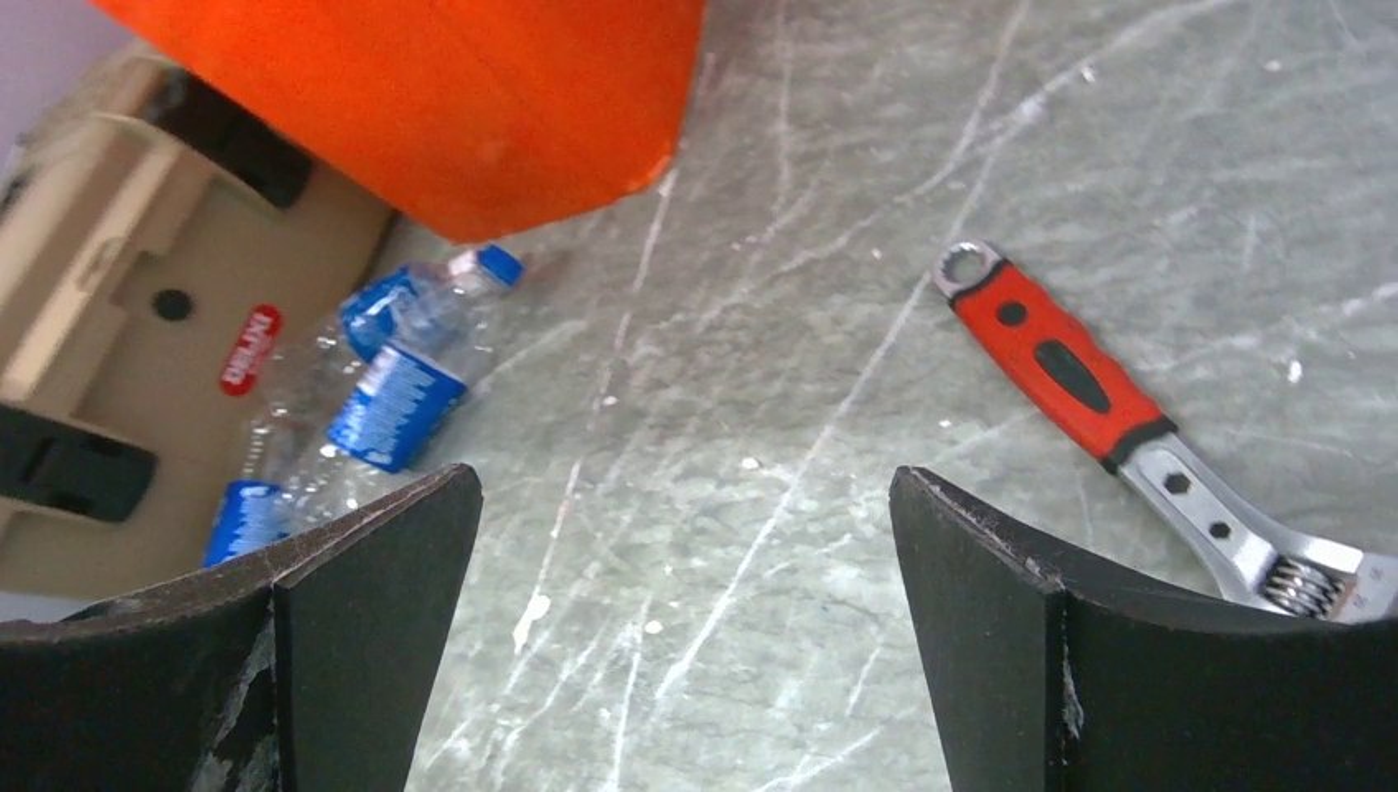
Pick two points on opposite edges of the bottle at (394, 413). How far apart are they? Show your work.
Real size ≈ 5.8 cm
Edges: (354, 387), (430, 437)
Size in the image = √((430 − 354)² + (437 − 387)²) = 91 px
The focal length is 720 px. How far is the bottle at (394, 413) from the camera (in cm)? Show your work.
Depth = focal length × real size / size in the image = 720 × 5.8 / 91 = 45.9 cm
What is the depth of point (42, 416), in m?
0.44
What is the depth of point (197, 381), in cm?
53.1
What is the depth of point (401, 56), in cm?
41.3
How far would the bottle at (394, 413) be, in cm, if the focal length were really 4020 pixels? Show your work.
Depth = focal length × real size / size in the image = 4020 × 5.8 / 91 = 256.2 cm
